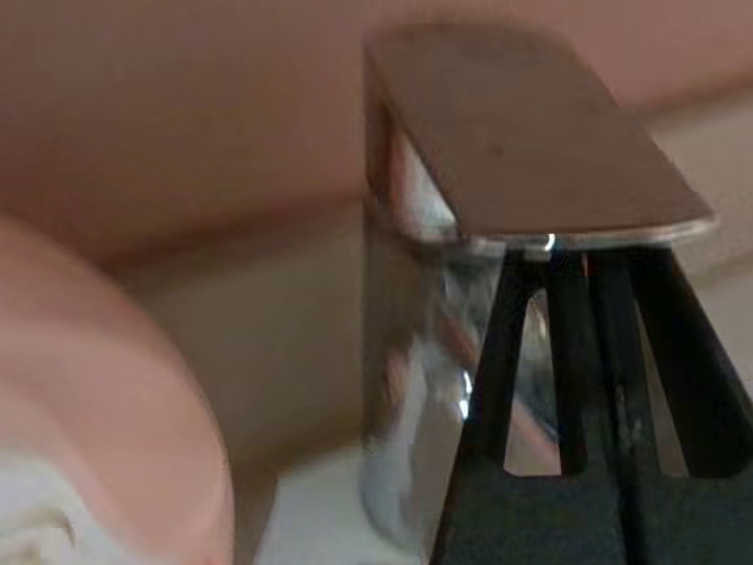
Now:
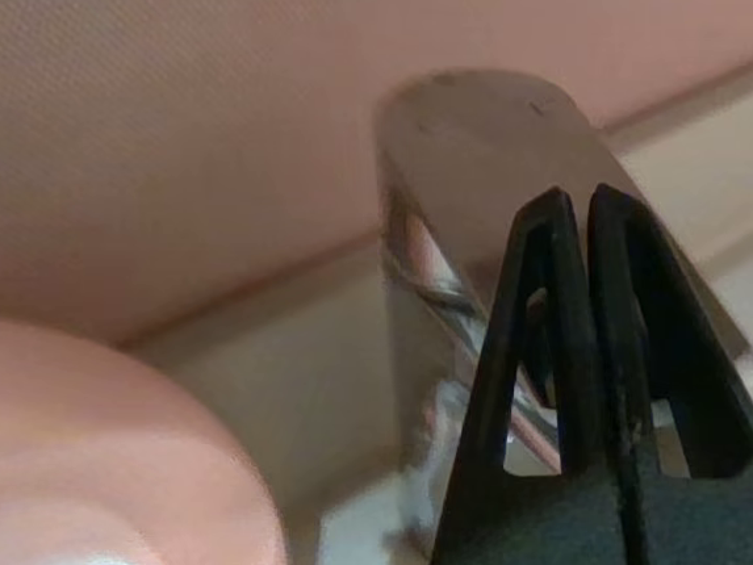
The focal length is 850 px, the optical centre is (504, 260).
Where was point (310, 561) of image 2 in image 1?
[262, 521]
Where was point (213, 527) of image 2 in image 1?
[154, 454]
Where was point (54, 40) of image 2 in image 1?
out of view
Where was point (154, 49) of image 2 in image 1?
out of view
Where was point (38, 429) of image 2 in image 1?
out of view
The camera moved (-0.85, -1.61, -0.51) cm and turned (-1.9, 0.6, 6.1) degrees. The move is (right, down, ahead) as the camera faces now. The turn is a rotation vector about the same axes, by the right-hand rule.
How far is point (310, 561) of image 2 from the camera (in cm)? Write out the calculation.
Same point in image 1: (262, 521)
Lens distortion: small
Without the rotation = (262, 521) rotated by (1.9, -0.6, -6.1) degrees = (282, 516)
Disparity in y = 516 - 561 = -45 px
Pixels from centre = 516 - 260 = 256 px
Depth = (focal length * move down - pixels from centre * move ahead) / disparity = (850 * (-1.61) - 256 * (-0.51)) / (-45) = (-1368.5 - (-130.56)) / (-45) = -1237.94 / (-45) = 27.5 cm
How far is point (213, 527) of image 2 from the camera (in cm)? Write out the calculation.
Same point in image 1: (154, 454)
Lens distortion: small
Without the rotation = (154, 454) rotated by (1.9, -0.6, -6.1) degrees = (167, 462)
Disparity in y = 462 - 527 = -65 px
Pixels from centre = 462 - 260 = 202 px
Depth = (focal length * move down - pixels from centre * move ahead) / disparity = (850 * (-1.61) - 202 * (-0.51)) / (-65) = (-1368.5 - (-103.02)) / (-65) = -1265.48 / (-65) = 19.5 cm
